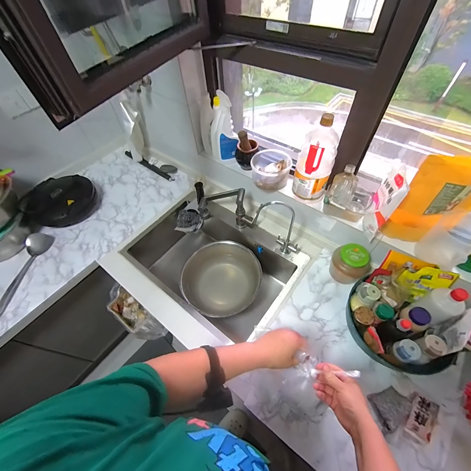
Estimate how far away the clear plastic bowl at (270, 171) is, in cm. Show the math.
Endpoints: (271, 148), (271, 192)
True span ≈ 16.5 cm
Apparent span = 192 − 148 = 44 px
Focal length ≈ 230 px
Depth = focal length × true span ÷ apparent span = 230 × 16.5 ÷ 44 = 86.2 cm
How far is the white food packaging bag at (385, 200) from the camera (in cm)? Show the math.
Endpoints: (406, 166), (366, 234)
True span ≈ 22.7 cm
Apparent span = √((406 − 366)² + (234 − 166)²) = 79 px
Depth = focal length × true span ÷ apparent span = 230 × 22.7 ÷ 79 = 66.1 cm
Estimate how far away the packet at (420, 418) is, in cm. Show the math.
Endpoints: (426, 398), (416, 439)
True span ≈ 10.9 cm
Apparent span = √((426 − 416)² + (439 − 398)²) = 42 px
Depth = focal length × true span ÷ apparent span = 230 × 10.9 ÷ 42 = 59.7 cm
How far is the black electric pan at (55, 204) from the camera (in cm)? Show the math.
Endpoints: (19, 208), (99, 196)
True span ≈ 35.8 cm
Apparent span = √((99 − 19)² + (208 − 196)²) = 81 px
Depth = focal length × true span ÷ apparent span = 230 × 35.8 ÷ 81 = 101.7 cm
